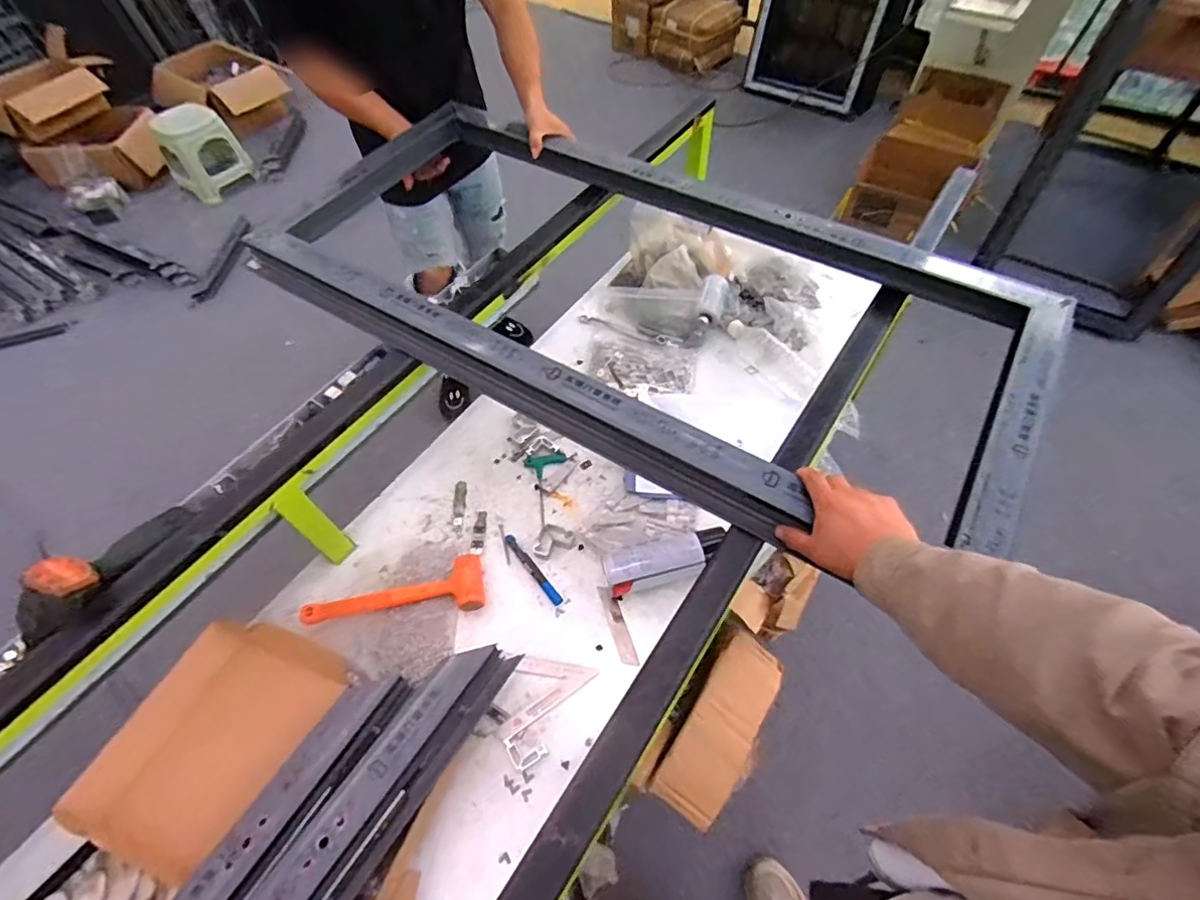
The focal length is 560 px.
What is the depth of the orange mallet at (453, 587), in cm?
87.8
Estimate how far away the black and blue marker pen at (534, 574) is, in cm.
91.4
